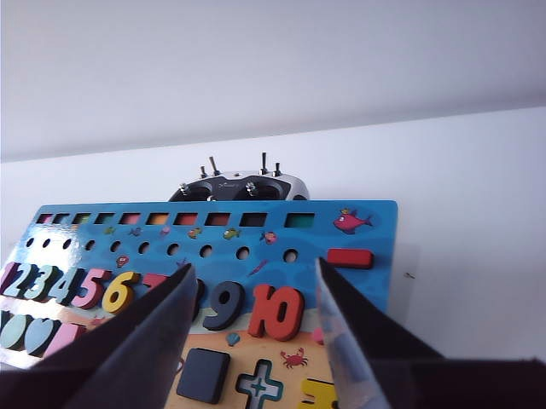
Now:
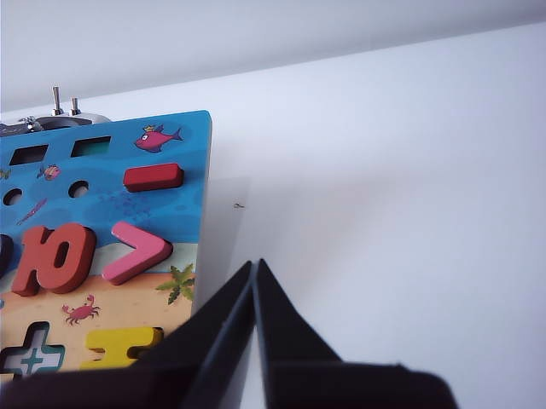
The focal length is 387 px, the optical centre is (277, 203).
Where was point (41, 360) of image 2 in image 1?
[264, 388]
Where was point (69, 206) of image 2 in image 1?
[284, 269]
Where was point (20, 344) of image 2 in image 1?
[252, 374]
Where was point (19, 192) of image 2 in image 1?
[246, 249]
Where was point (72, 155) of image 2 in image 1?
[285, 225]
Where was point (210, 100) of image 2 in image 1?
[379, 152]
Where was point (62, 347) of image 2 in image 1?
[281, 383]
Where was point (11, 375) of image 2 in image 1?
[246, 395]
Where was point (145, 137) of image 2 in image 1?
[342, 219]
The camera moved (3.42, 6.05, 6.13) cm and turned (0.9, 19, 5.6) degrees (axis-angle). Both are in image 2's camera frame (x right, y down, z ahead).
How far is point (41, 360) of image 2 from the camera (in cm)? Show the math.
Match in image 1: (264, 388)
Lens distortion: small
Without the rotation = (264, 388) rotated by (-0.9, -19, -5.6) degrees = (149, 414)
Disparity in x = 149 - 41 = 108 px
Pixels from centre = 149 - 277 = -128 px
Depth = (focal length * move right - pixels from centre * move ahead) / disparity = (387 * 3.42 - (-128) * 6.13) / 108 = (1323.54 - (-784.64)) / 108 = 2108.18 / 108 = 19.5 cm
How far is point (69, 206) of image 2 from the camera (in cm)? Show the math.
Match in image 1: (284, 269)
Lens distortion: small
Without the rotation = (284, 269) rotated by (-0.9, -19, -5.6) degrees = (159, 284)
Disparity in x = 159 - 69 = 90 px
Pixels from centre = 159 - 277 = -118 px
Depth = (focal length * move right - pixels from centre * move ahead) / disparity = (387 * 3.42 - (-118) * 6.13) / 90 = (1323.54 - (-723.34)) / 90 = 2046.88 / 90 = 22.7 cm
